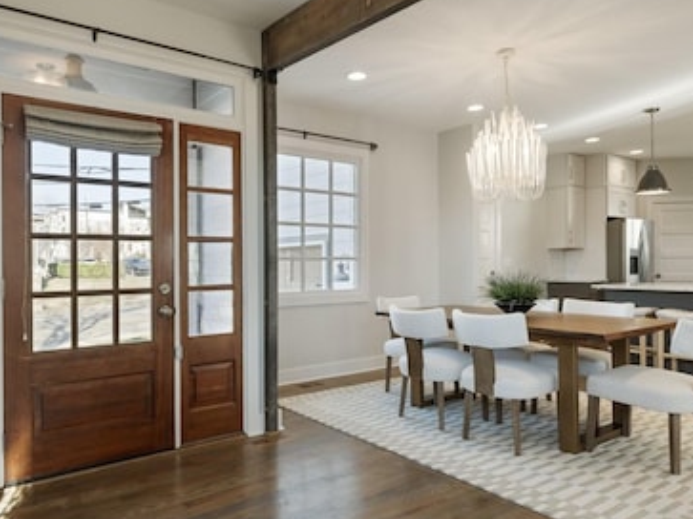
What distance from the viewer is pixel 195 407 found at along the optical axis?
3.51 metres

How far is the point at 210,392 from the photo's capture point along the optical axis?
141 inches

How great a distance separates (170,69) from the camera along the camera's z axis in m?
3.44

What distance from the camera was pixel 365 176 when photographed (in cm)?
600

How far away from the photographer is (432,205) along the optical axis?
673cm

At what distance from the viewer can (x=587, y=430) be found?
349cm

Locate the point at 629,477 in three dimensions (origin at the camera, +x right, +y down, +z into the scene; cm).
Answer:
(151, 118, 306)

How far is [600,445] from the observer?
359 cm

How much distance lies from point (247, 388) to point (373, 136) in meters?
3.35

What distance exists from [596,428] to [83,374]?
3.12m

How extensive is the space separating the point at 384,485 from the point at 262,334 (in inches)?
54.2

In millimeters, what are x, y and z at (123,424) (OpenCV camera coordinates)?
(-1325, 979, 3189)

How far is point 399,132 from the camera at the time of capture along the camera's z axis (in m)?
6.39

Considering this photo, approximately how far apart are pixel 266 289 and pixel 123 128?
1.38m

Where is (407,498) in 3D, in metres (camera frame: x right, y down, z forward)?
(0.30, 1.20, 2.77)

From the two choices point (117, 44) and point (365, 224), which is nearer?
point (117, 44)

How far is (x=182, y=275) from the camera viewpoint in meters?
3.45

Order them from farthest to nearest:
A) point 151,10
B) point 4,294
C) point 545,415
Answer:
point 545,415 → point 151,10 → point 4,294

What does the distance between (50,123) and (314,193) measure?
2975mm

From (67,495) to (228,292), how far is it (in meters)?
1.53

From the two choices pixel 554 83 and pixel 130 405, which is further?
pixel 554 83

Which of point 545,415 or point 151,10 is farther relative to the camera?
point 545,415

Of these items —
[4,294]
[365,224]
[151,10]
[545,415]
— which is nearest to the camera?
[4,294]
